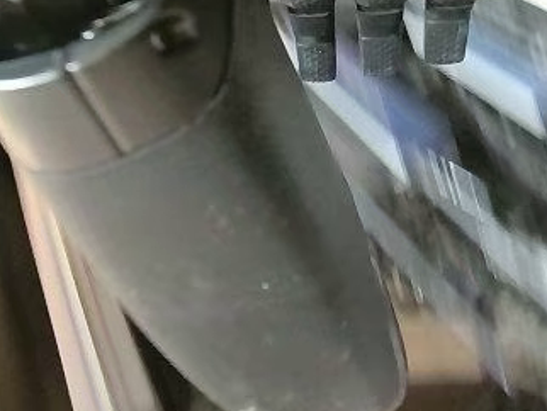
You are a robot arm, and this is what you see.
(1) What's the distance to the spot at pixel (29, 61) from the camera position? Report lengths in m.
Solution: Somewhere near 0.050 metres.
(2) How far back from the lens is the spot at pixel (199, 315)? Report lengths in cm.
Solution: The depth is 7.0 centimetres.
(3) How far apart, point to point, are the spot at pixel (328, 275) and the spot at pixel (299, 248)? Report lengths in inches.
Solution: Close to 0.3 inches.
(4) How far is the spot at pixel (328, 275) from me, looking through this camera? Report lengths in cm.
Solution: The camera is 7.1 centimetres from the spot at pixel (328, 275).
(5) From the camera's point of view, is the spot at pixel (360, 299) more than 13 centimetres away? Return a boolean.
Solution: false
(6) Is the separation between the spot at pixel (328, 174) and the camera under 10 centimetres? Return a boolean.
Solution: true
